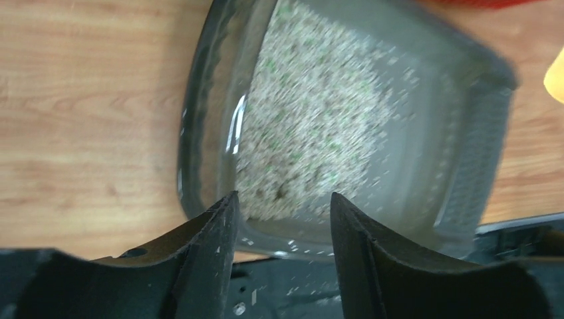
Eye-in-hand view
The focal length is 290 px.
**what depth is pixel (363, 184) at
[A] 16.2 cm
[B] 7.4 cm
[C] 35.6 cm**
C

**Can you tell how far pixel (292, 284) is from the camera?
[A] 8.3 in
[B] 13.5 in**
B

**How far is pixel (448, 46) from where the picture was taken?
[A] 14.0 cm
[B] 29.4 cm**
B

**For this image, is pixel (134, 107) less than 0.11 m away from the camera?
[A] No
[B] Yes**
A

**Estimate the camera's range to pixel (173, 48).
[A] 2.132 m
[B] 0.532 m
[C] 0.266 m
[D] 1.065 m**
C

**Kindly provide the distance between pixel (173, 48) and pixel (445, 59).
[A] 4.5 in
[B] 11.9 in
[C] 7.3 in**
B

